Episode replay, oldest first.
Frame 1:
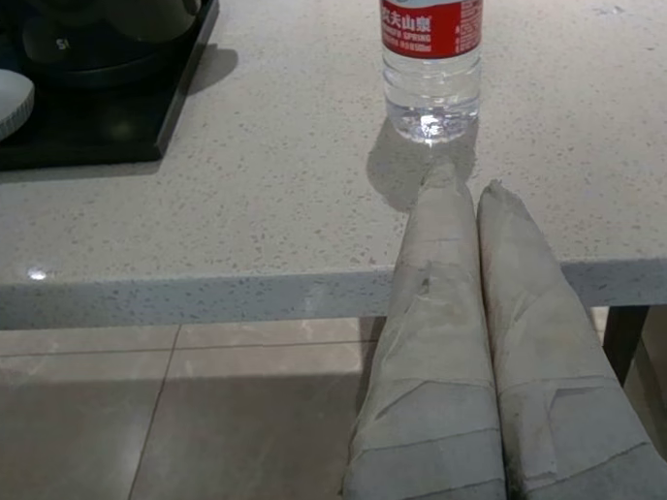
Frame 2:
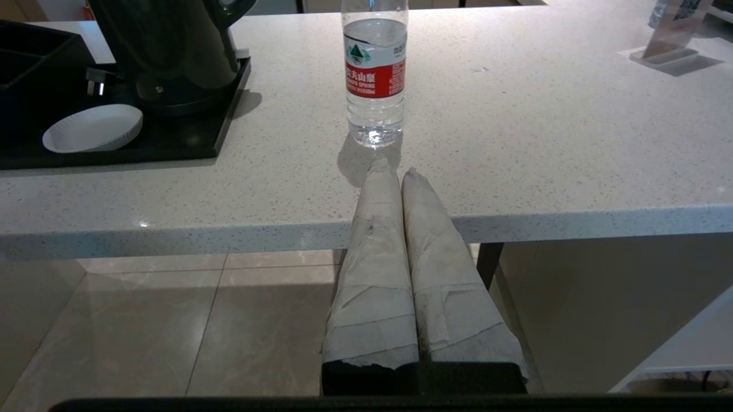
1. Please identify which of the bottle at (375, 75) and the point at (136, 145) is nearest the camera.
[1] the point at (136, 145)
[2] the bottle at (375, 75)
2
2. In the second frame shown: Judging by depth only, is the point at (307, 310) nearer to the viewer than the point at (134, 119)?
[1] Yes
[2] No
2
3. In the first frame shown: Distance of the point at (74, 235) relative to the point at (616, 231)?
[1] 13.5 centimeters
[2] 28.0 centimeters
2
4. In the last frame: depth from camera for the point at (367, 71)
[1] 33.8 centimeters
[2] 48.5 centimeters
1
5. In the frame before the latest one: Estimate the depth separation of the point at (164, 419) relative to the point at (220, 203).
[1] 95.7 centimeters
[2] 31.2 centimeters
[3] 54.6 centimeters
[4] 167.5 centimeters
1
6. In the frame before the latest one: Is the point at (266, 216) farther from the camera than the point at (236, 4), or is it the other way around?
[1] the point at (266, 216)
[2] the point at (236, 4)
2
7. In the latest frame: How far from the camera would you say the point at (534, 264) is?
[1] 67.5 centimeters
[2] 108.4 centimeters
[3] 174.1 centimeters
2
